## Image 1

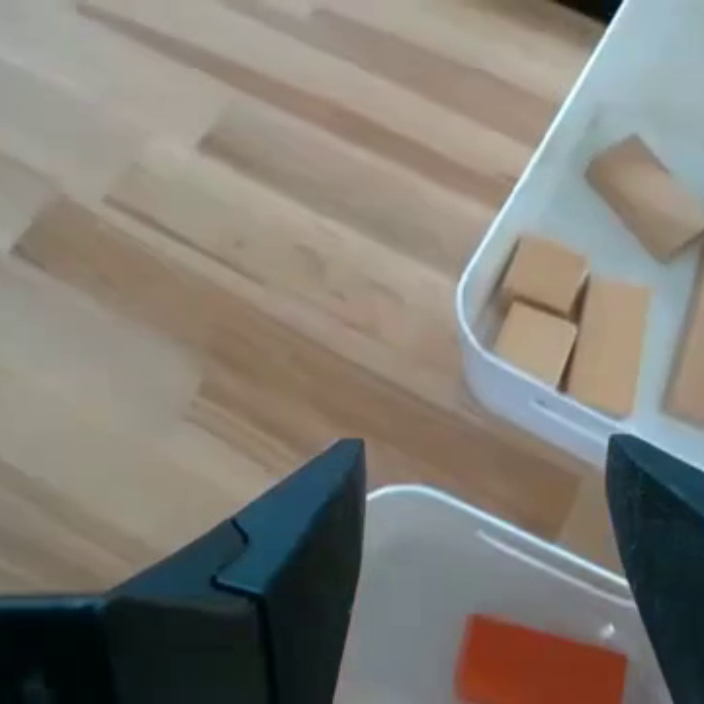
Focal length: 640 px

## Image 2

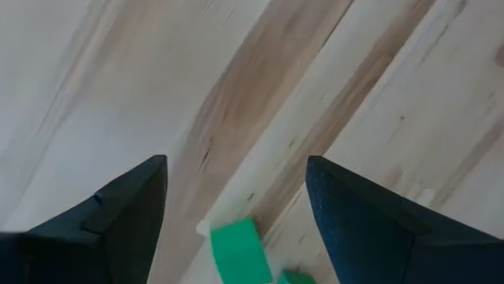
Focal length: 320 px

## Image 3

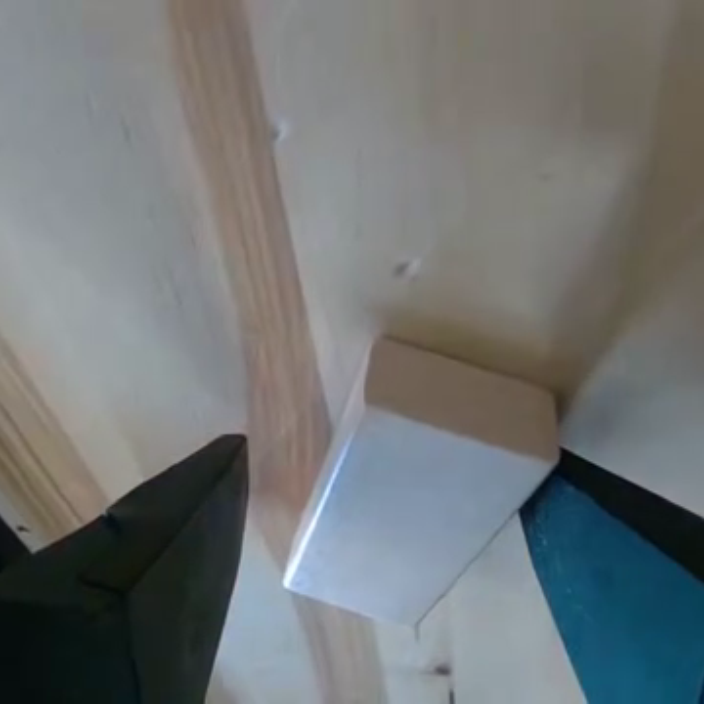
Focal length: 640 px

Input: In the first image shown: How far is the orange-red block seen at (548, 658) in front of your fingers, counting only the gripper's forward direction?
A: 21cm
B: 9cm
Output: B
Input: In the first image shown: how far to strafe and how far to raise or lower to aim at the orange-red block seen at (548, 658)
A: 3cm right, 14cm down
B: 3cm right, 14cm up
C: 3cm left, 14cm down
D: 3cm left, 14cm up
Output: A
